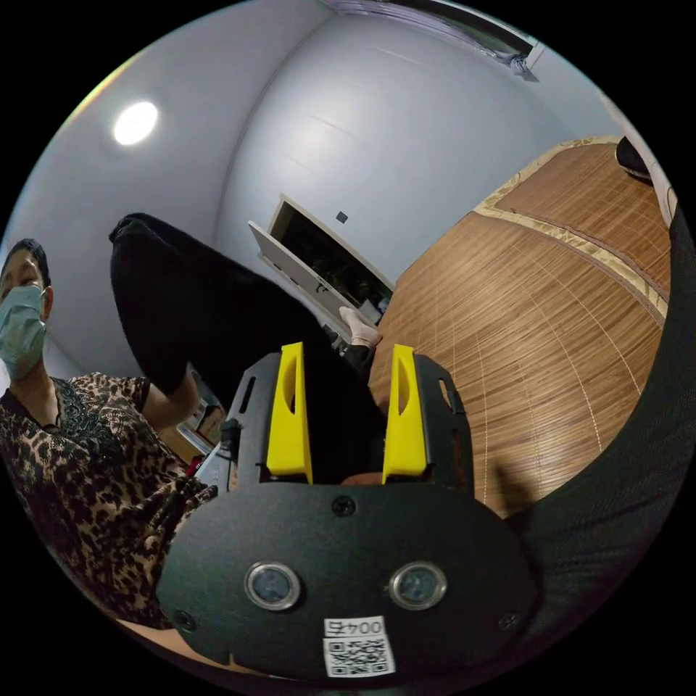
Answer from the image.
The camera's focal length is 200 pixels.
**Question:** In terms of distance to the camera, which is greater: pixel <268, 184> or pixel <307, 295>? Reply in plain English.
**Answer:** Of pixel <268, 184> and pixel <307, 295>, the one with the larger depth is pixel <307, 295>.

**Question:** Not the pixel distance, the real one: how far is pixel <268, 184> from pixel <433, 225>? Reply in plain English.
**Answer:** The distance of pixel <268, 184> from pixel <433, 225> is about 2.23 m.

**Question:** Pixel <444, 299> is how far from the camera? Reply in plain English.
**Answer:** The camera is separated from pixel <444, 299> by 0.62 m.

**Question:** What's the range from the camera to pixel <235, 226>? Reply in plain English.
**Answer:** Pixel <235, 226> lies at roughly 2.76 m from the camera.

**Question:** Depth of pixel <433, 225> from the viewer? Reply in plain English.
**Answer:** Pixel <433, 225> lies at roughly 1.73 m from the camera.

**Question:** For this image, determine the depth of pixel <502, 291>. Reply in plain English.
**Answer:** The depth of pixel <502, 291> is 0.38 m.

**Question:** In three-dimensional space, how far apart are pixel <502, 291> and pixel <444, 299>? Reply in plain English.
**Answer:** distance from pixel <502, 291> to pixel <444, 299> is roughly 0.25 m

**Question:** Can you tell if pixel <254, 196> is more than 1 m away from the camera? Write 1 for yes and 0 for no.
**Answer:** 1

